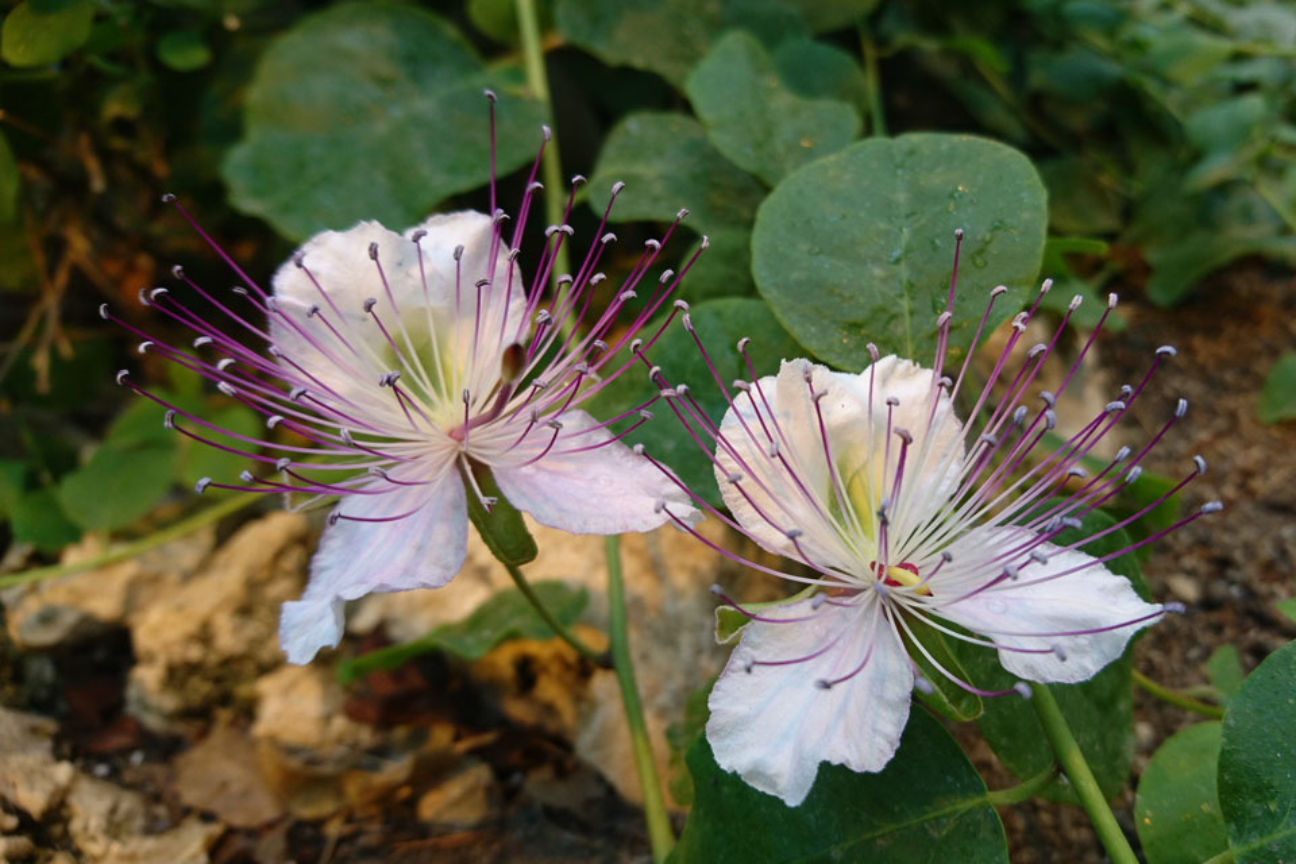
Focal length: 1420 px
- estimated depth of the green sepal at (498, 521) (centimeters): 22
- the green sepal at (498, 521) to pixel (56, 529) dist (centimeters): 14
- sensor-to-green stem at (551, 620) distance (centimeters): 25
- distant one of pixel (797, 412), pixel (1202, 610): pixel (1202, 610)
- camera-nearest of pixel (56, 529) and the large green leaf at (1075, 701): large green leaf at (1075, 701)
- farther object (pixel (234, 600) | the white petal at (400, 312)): pixel (234, 600)
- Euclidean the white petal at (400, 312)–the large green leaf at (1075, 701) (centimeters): 13
